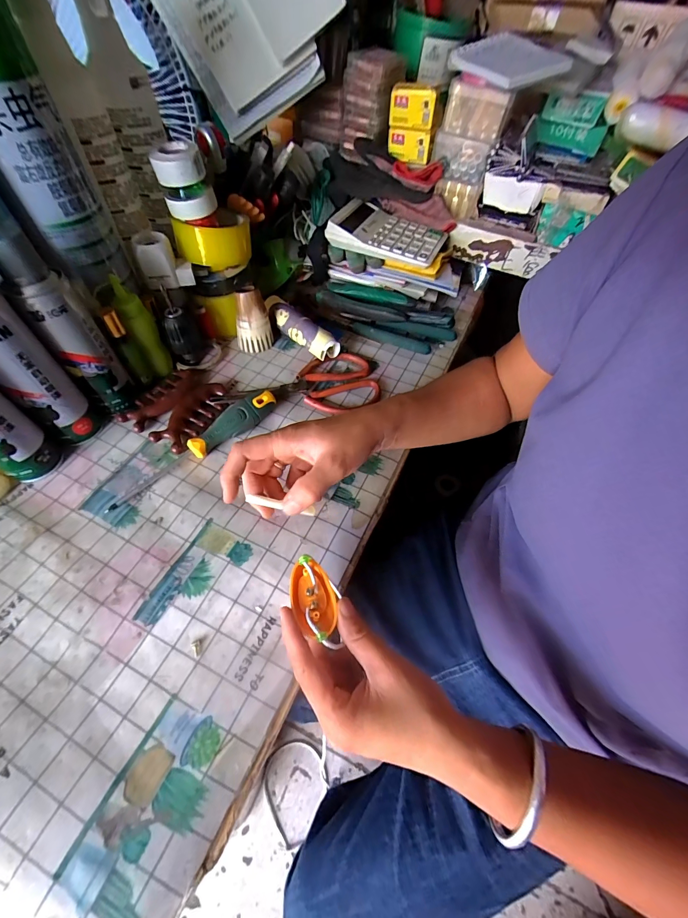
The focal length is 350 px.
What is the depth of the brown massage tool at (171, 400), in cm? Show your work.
Edge pixels: (120, 418), (232, 382)
Actual size across the line of sight ≈ 14.2 cm
Size in the image = √((232 - 120)² + (418 - 382)²) = 118 px
Distance from the camera = focal length · actual size / size in the image = 350 · 14.2 / 118 = 42.1 cm
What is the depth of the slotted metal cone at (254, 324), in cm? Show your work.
Edge pixels: (244, 287), (258, 353)
Actual size across the line of sight ≈ 9.1 cm
Size in the image = √((258 - 244)² + (353 - 287)²) = 67 px
Distance from the camera = focal length · actual size / size in the image = 350 · 9.1 / 67 = 47.5 cm
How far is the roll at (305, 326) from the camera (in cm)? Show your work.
Edge pixels: (264, 302), (338, 355)
Actual size across the line of sight ≈ 12.5 cm
Size in the image = √((338 - 264)² + (355 - 302)²) = 91 px
Distance from the camera = focal length · actual size / size in the image = 350 · 12.5 / 91 = 48.1 cm
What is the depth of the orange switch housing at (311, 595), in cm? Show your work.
Edge pixels: (311, 556), (310, 638)
Actual size across the line of sight ≈ 6.2 cm
Size in the image = √((311 - 310)² + (638 - 556)²) = 82 px
Distance from the camera = focal length · actual size / size in the image = 350 · 6.2 / 82 = 26.5 cm
